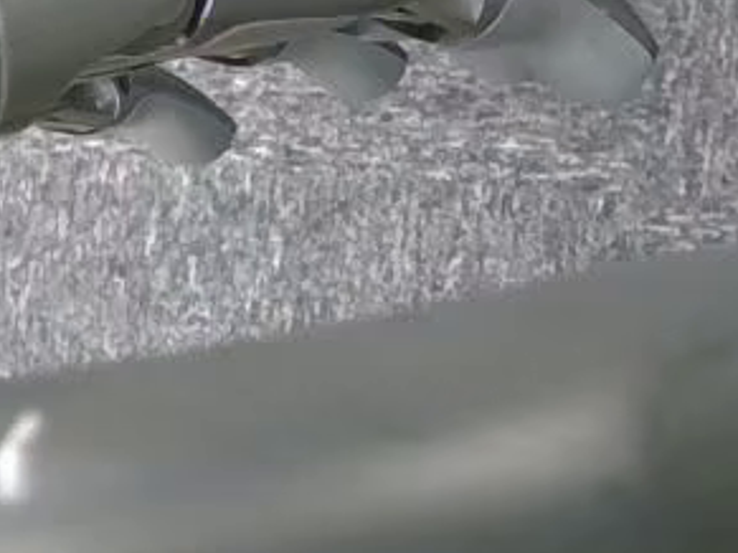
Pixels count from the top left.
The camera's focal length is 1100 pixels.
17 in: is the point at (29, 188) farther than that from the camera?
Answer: yes
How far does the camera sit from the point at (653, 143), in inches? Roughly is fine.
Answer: Somewhere near 24 in.
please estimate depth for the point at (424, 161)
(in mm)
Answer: It's about 643 mm away.
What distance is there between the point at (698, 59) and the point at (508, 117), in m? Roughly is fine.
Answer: The distance is about 0.11 m.
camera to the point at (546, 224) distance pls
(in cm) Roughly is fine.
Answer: About 62 cm from the camera.
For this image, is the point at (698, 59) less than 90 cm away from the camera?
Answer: yes
